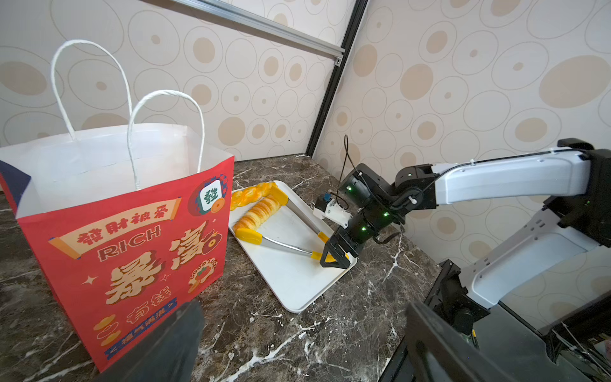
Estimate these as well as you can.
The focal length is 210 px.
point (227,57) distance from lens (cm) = 62.0
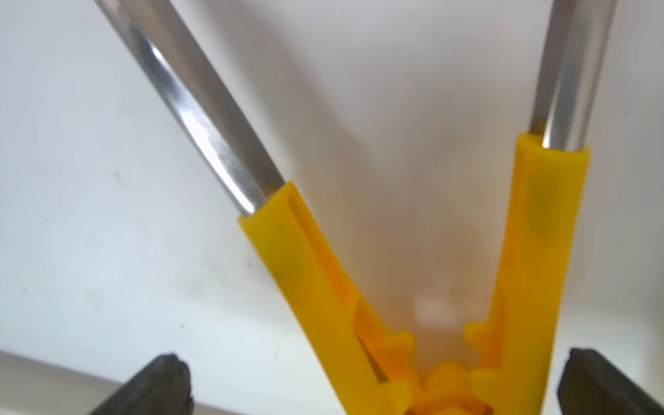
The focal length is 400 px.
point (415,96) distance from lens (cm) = 11.2
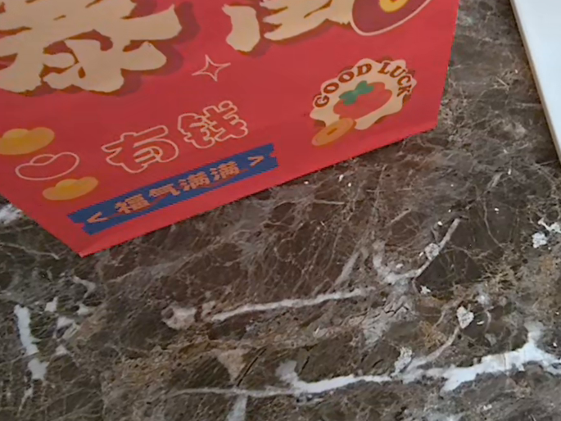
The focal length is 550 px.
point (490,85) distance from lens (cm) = 33.4
